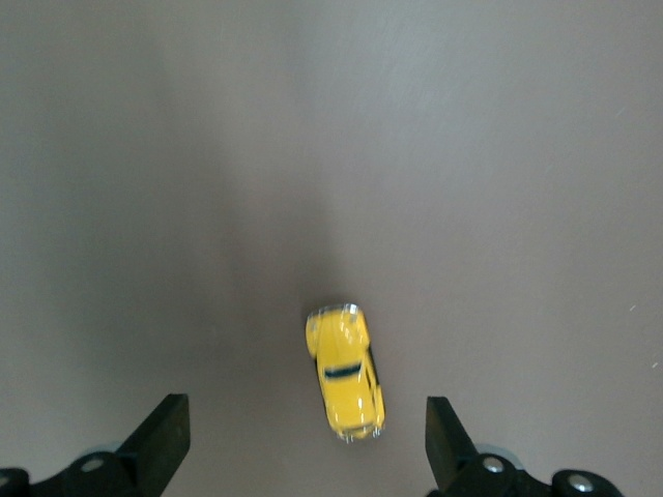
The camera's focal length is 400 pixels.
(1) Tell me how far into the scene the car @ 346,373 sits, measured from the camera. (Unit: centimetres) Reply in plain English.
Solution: Estimated at 28.7 cm.
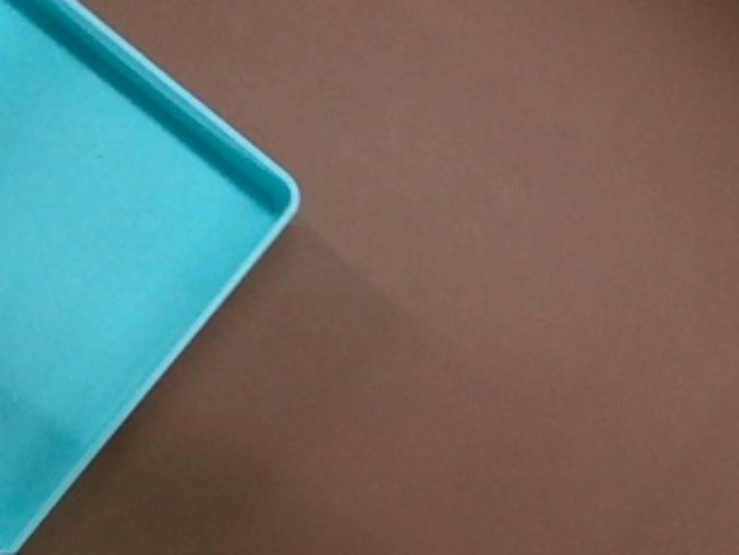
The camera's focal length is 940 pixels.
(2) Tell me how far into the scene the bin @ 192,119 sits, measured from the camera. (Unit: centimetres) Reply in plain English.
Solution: Estimated at 51.9 cm.
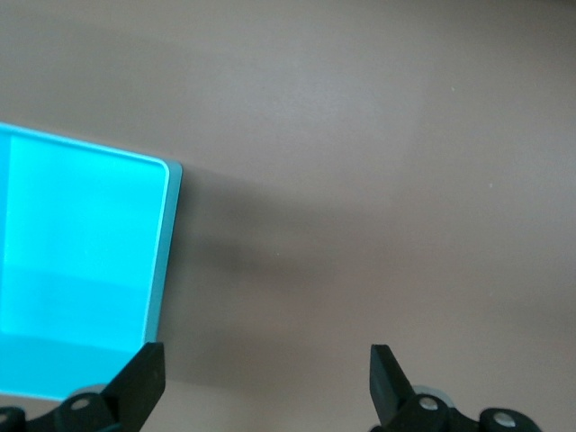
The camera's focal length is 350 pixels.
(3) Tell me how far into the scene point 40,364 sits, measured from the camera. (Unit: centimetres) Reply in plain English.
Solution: Estimated at 46.8 cm.
